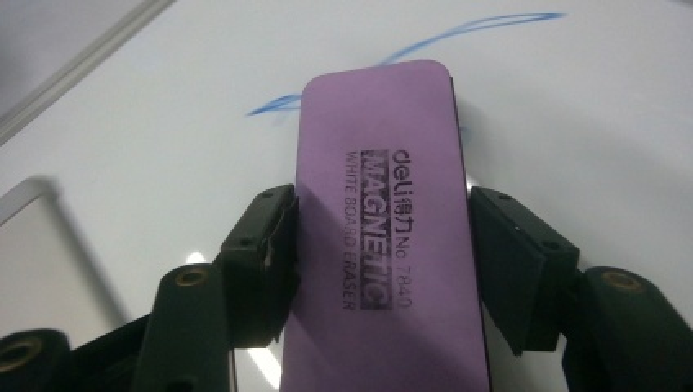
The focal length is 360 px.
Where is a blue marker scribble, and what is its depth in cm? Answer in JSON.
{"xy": [281, 103], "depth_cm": 16.0}
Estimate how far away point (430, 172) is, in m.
0.087
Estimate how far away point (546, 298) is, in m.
0.065
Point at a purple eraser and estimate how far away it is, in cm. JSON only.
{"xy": [386, 330], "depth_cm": 7.7}
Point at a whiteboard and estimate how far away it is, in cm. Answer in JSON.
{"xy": [157, 149], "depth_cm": 16.6}
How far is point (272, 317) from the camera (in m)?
0.074
